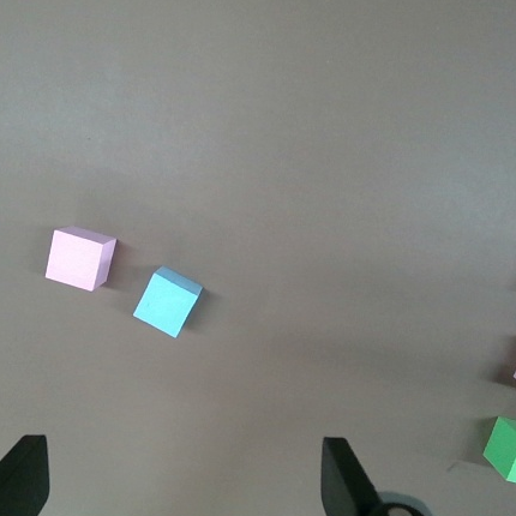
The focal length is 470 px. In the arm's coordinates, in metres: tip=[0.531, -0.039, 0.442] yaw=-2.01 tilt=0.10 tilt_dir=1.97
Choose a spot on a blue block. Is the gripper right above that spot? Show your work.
Blue block: pixel (168, 300)
Where the gripper would land: (229, 280)
Gap right in the picture ≈ -0.071 m
Gap up in the picture ≈ -0.016 m
Picture right, in the arm's axes = (cos(yaw), sin(yaw)) = (cos(-2.01), sin(-2.01)) = (-0.425, -0.905)
Picture up, in the arm's axes = (-sin(yaw), cos(yaw)) = (0.905, -0.425)
Move = gap right · picture right + gap up · picture up = -0.071 · (-0.425, -0.905) + (-0.016) · (0.905, -0.425) = (0.016, 0.071) m
New position = tip + move = (0.531, -0.039) + (0.016, 0.071) = (0.547, 0.032) m
Length of the move = √(0.016² + 0.071²) = 0.073 m
Lined up (within 0.02 m)? 0.073 ≥ 0.02, so no
